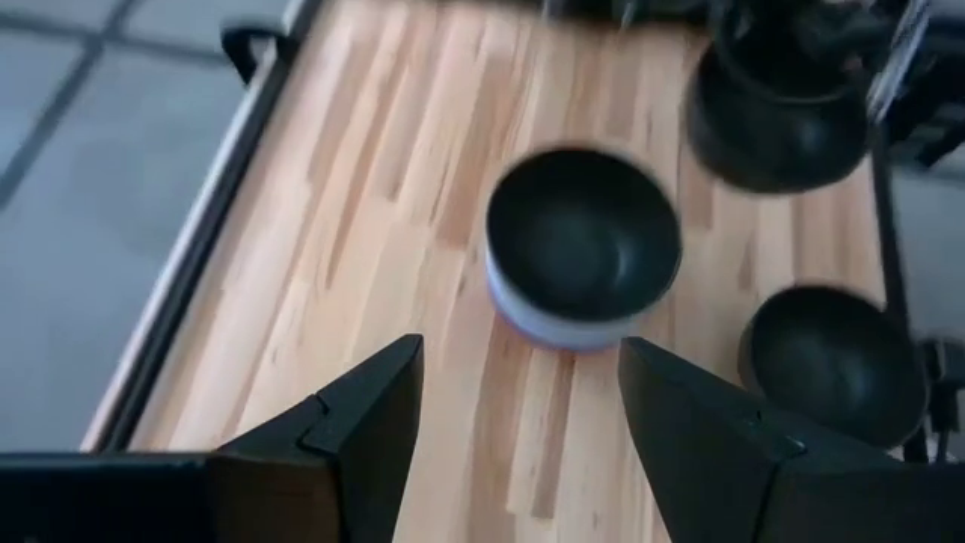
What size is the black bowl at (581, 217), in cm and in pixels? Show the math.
Real size: about 14.1 cm
Opposite edges: (487, 234), (680, 234)
Size in pixels = 680 - 487 = 193 px
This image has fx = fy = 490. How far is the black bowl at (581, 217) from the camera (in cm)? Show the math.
Distance from the camera = focal length * real size / size in pixels = 490 * 14.1 / 193 = 35.8 cm
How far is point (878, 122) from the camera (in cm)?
61.8
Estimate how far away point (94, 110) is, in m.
1.744
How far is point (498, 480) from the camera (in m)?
0.453
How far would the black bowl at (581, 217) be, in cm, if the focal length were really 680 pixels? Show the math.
Distance from the camera = focal length * real size / size in pixels = 680 * 14.1 / 193 = 49.7 cm
